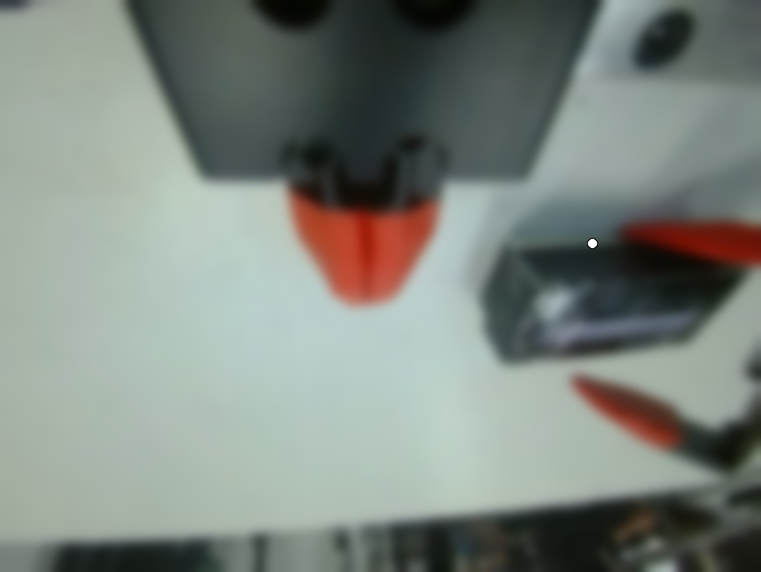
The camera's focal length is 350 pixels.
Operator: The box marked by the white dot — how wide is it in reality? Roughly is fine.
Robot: 0.05 m wide.
